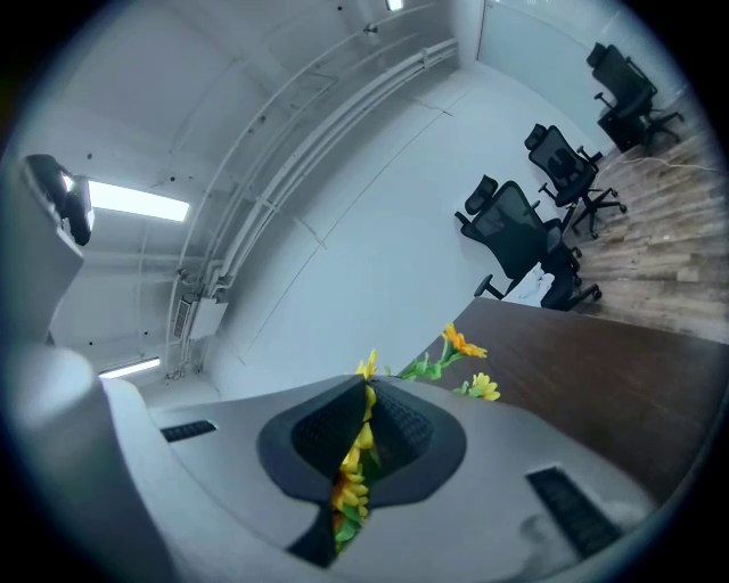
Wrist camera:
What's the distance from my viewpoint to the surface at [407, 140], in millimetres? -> Looking through the camera, the surface at [407, 140] is about 1673 mm away.
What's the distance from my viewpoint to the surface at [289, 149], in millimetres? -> Looking through the camera, the surface at [289, 149] is about 1934 mm away.
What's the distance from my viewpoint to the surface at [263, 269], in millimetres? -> Looking through the camera, the surface at [263, 269] is about 2260 mm away.
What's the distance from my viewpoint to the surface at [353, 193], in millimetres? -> Looking through the camera, the surface at [353, 193] is about 1876 mm away.
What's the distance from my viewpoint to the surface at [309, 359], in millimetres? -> Looking through the camera, the surface at [309, 359] is about 2125 mm away.
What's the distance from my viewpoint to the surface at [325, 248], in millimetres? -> Looking through the camera, the surface at [325, 248] is about 1992 mm away.
